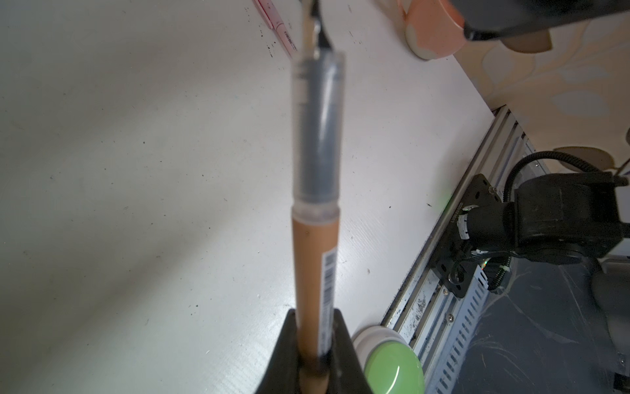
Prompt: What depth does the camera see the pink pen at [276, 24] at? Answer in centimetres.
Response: around 27.9 cm

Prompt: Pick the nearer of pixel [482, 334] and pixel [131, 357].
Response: pixel [131, 357]

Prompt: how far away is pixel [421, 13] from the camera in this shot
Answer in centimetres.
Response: around 32.9 cm

